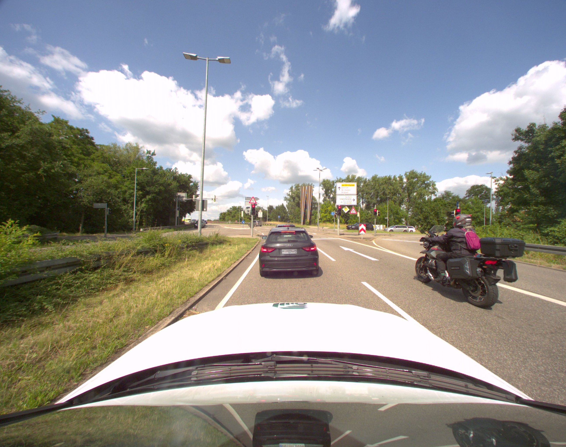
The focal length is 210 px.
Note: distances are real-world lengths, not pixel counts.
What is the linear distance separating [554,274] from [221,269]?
10487mm

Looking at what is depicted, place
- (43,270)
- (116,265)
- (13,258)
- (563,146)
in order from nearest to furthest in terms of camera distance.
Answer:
1. (13,258)
2. (43,270)
3. (116,265)
4. (563,146)

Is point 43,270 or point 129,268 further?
point 129,268

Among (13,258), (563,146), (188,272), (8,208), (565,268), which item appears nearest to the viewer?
(13,258)

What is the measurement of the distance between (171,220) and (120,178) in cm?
1530

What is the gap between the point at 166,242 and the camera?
6873 mm

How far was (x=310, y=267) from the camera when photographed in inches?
228

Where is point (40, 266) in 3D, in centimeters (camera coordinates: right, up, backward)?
(-397, -71, -340)

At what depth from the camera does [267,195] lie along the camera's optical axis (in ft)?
199

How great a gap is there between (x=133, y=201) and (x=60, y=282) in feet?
114

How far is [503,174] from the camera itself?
32.2m

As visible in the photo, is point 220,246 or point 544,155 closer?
point 220,246

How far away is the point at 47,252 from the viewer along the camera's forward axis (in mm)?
3906

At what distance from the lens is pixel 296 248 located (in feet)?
19.3

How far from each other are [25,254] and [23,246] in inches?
10.5

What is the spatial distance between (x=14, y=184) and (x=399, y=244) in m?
27.8

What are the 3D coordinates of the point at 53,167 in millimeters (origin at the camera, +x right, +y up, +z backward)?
(-16114, 3731, -14617)

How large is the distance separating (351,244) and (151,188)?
101ft

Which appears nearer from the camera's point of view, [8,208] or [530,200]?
[8,208]

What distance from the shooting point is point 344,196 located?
76.9 feet

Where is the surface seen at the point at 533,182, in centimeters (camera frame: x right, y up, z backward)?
(2102, 335, -1808)

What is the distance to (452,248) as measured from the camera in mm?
4348

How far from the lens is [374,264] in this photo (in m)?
7.61
